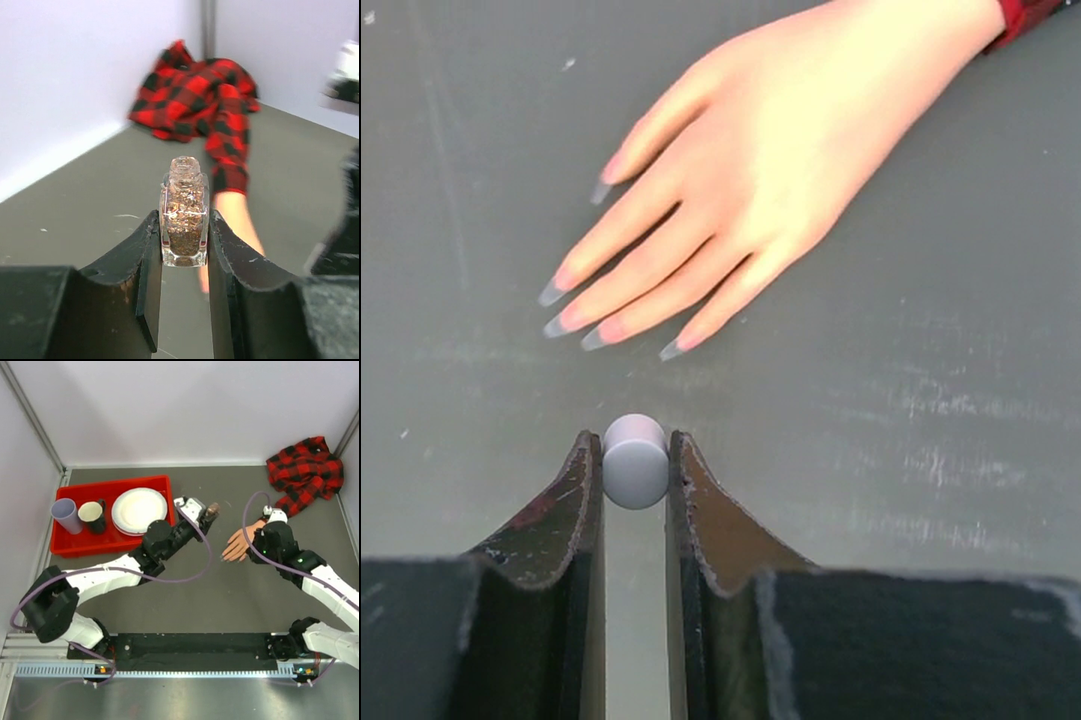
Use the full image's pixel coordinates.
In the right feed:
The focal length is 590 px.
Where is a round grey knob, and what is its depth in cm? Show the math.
Position in the image: (634, 466)
Opposite edges: (603, 462), (667, 462)
Size in pixels = 667 - 603 = 64 px
True size ≈ 1.4 cm
Depth = focal length · true size / size in pixels = 590 · 1.4 / 64 = 12.9 cm
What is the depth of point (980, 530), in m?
0.237
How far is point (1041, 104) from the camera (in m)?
0.225
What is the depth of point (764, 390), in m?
0.256
